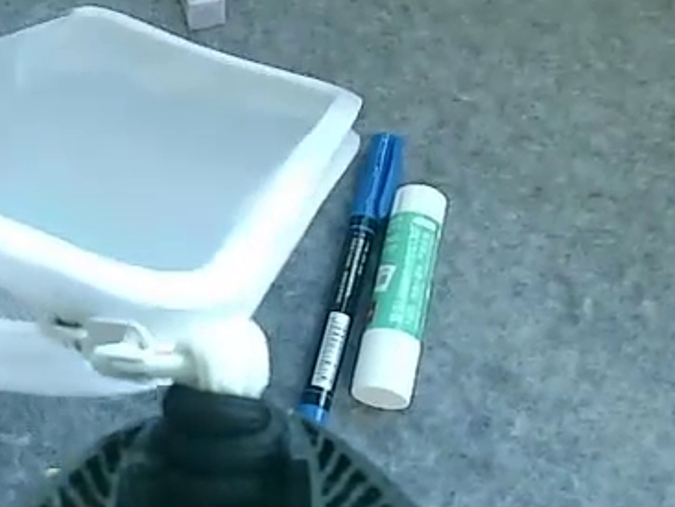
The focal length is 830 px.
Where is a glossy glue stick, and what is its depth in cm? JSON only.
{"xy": [382, 378], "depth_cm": 27.2}
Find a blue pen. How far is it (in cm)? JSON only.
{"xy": [378, 185], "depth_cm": 31.8}
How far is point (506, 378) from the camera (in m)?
0.289
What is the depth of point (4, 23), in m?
0.355
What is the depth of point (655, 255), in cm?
31.3
